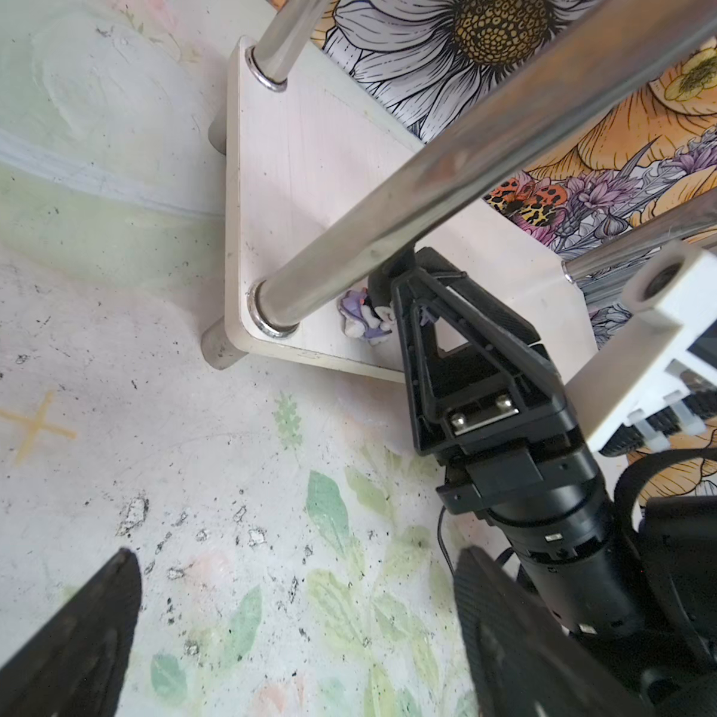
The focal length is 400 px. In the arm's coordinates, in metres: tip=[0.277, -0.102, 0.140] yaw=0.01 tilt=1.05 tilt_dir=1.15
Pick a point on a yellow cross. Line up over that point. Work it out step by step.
Yellow cross: pixel (34, 424)
Where the gripper would land: (133, 565)
Offset right in the picture ≈ -0.053 m
Offset up in the picture ≈ 0.055 m
Picture right, in the arm's axes = (cos(yaw), sin(yaw)) = (cos(0.01), sin(0.01)) = (1.000, 0.010)
Picture up, in the arm's axes = (-sin(yaw), cos(yaw)) = (-0.010, 1.000)
Move = offset right × picture right + offset up × picture up = -0.053 × (1.000, 0.010) + 0.055 × (-0.010, 1.000) = (-0.054, 0.054) m
Target = tip + move = (0.277, -0.102) + (-0.054, 0.054) = (0.223, -0.048) m
Distance to move = √((-0.054)² + 0.054²) = 0.076 m
Lined up already (within 0.02 m)? 0.076 ≥ 0.02, so no
